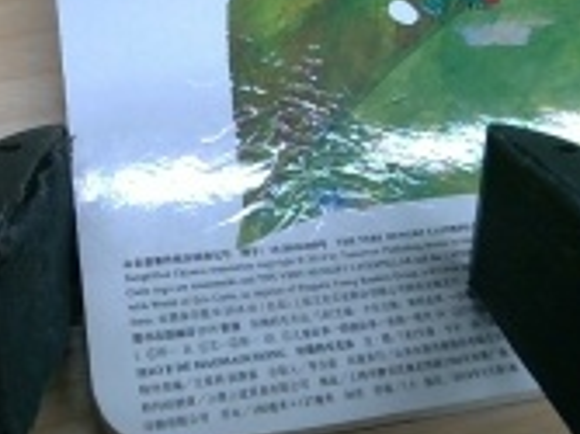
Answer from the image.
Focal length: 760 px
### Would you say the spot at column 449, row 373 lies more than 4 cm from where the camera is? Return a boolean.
True

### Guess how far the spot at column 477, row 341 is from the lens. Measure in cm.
10.2

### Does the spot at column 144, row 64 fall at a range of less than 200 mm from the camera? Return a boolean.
True

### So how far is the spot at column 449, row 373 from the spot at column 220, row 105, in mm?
48

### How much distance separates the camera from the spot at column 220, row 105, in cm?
11.1

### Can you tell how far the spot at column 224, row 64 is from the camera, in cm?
11.6

